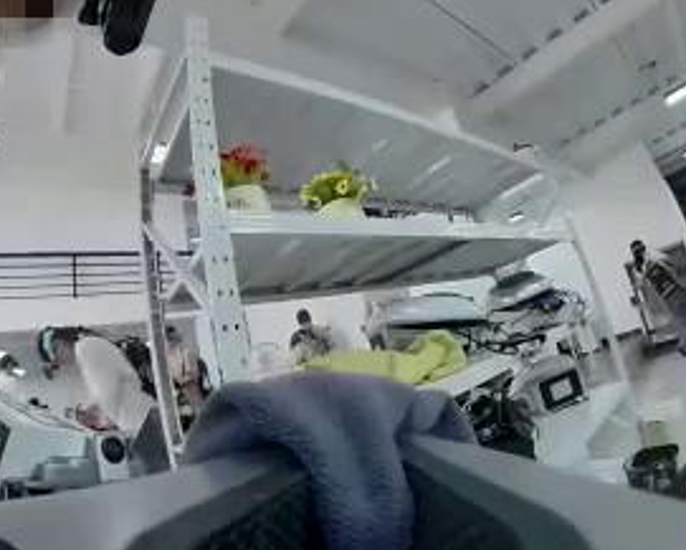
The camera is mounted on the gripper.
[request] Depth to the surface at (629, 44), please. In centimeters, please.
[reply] About 244.9 cm.
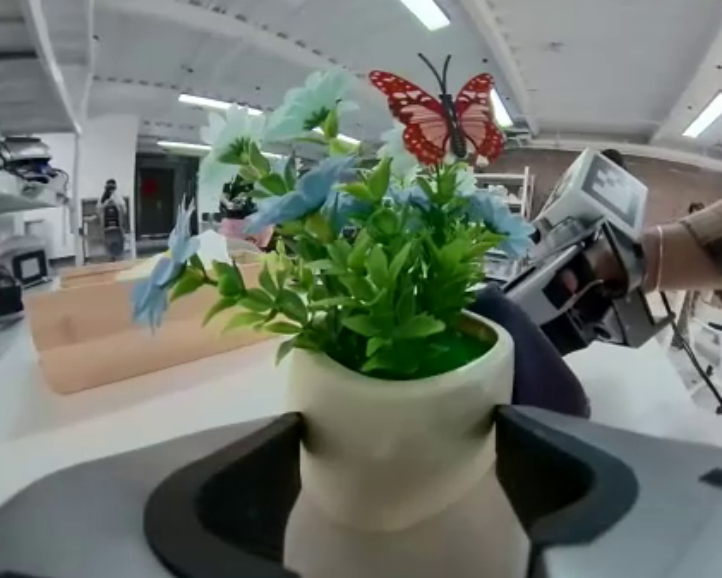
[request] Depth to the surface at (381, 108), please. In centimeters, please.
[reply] About 377.1 cm.
